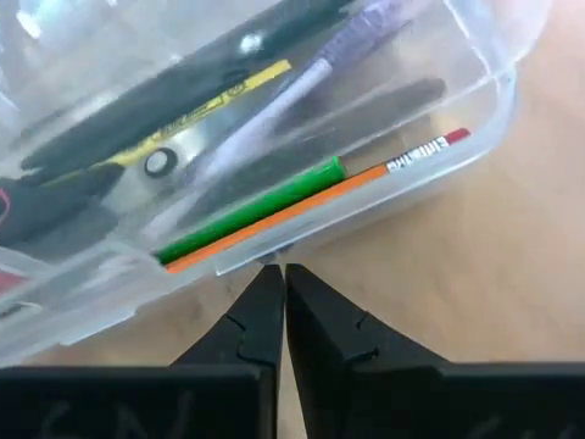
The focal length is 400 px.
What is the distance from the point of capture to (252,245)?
0.360ft

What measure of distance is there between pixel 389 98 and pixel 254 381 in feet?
0.322

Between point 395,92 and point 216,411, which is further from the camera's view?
point 395,92

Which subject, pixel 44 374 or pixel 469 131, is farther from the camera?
pixel 469 131

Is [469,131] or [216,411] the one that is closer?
[216,411]

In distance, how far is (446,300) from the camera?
108 millimetres

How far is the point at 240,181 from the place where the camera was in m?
0.120

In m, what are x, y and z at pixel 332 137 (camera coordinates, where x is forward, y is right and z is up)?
(0.116, 0.011, 0.024)

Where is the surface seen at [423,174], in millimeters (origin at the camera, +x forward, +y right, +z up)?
(107, 34, 12)

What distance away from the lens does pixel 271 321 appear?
2.81 inches

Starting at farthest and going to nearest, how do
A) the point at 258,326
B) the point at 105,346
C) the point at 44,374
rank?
the point at 105,346 → the point at 258,326 → the point at 44,374

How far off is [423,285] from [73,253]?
0.374 feet

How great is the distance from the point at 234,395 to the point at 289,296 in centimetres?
5.5

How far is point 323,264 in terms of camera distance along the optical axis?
0.119 metres

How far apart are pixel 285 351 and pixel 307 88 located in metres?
0.078

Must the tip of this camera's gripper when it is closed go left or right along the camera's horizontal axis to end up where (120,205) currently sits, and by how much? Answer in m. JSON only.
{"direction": "left", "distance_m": 0.059}

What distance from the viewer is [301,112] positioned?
0.119 m

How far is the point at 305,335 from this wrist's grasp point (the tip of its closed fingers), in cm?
2.9

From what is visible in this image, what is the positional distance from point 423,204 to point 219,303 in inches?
2.65

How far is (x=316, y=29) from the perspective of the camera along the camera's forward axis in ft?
0.399

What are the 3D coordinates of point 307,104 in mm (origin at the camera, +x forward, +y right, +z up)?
(119, 4, 34)

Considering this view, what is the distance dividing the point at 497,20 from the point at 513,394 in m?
0.111

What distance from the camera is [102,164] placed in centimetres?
13.3

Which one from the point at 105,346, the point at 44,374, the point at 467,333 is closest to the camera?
the point at 44,374

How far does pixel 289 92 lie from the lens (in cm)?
12.0

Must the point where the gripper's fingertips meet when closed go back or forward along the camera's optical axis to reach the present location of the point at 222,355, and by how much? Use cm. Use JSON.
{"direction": "back", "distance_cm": 5.1}

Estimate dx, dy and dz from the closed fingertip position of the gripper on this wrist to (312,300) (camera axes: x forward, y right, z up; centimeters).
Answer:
(-2.8, 0.4, 0.2)
